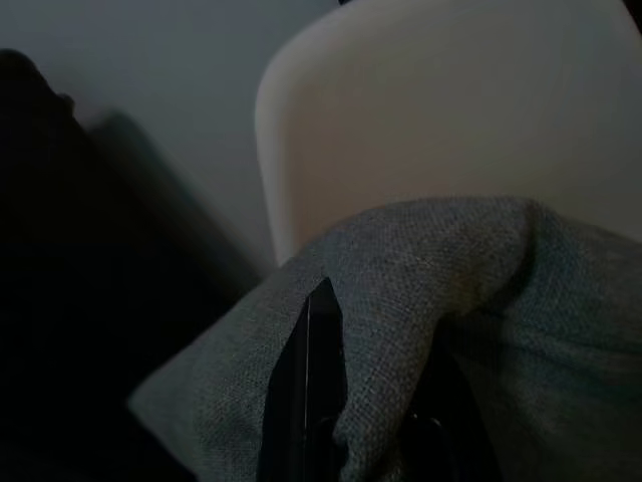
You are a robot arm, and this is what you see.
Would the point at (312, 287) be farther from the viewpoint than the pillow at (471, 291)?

yes

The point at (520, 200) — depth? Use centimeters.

8.5 centimeters

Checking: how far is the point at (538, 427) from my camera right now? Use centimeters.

9.4 centimeters

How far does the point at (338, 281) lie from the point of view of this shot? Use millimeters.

85 millimeters

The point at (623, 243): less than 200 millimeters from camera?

yes

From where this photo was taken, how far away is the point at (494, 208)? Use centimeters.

8.2 centimeters

